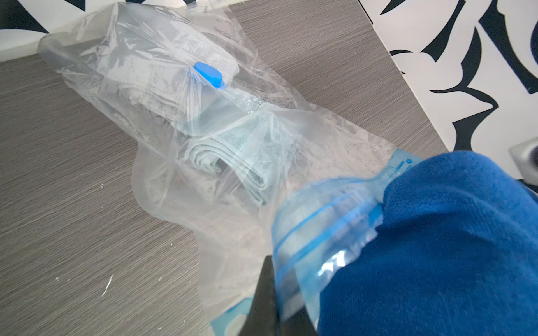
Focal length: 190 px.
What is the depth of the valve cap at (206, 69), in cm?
25.9
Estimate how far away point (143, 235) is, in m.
0.267
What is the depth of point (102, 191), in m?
0.266
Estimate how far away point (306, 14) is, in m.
0.433
